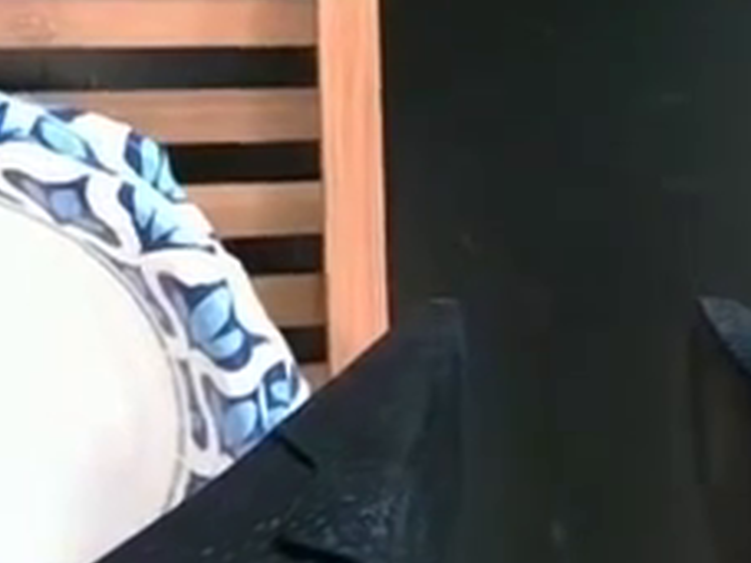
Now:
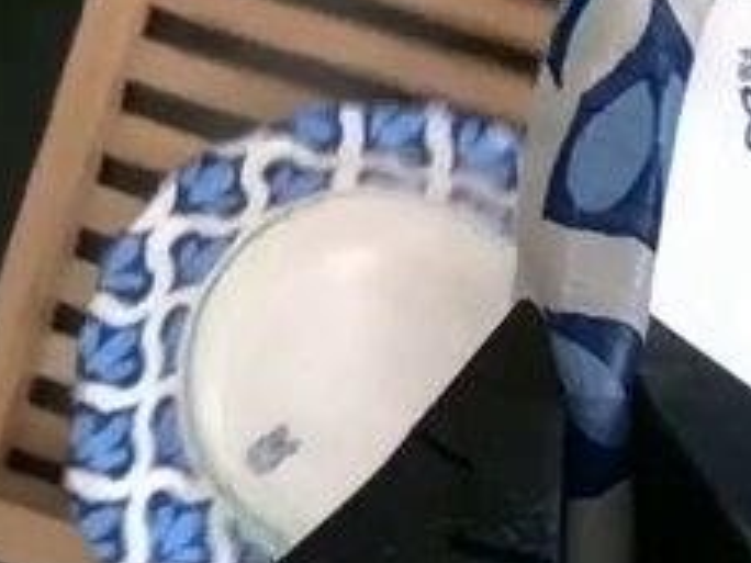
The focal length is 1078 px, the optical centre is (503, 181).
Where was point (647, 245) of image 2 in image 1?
moved
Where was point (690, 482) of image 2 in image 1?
on the gripper
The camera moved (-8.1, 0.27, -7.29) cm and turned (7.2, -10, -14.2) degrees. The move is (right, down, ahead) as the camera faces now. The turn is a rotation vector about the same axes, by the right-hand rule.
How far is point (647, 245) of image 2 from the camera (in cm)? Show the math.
In image 1: it moved, so can't triangulate
Depth by eye ≈ 9.2 cm
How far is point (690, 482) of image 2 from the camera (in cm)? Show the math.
In image 1: it moves with the camera, so can't triangulate
Depth by eye ≈ 7.0 cm
